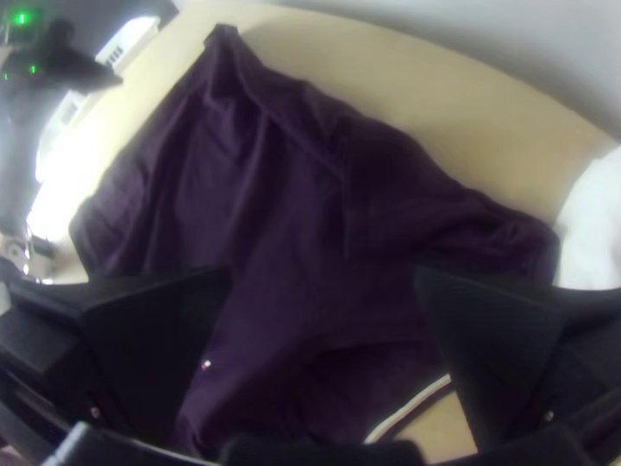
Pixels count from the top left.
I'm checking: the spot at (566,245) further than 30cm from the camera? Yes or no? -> No
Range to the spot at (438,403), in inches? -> ~8.1in
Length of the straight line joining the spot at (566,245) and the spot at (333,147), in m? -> ~0.233m
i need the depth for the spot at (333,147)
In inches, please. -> ~10.7in
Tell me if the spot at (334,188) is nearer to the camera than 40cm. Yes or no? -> Yes
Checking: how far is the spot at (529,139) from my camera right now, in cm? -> ~23.6cm
